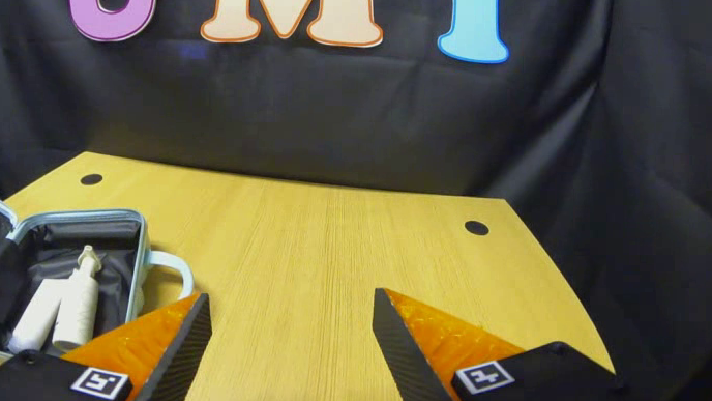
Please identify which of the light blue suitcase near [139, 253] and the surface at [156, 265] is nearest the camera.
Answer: light blue suitcase near [139, 253]
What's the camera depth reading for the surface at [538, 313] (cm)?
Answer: 48.0
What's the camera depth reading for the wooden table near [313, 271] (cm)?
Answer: 51.8
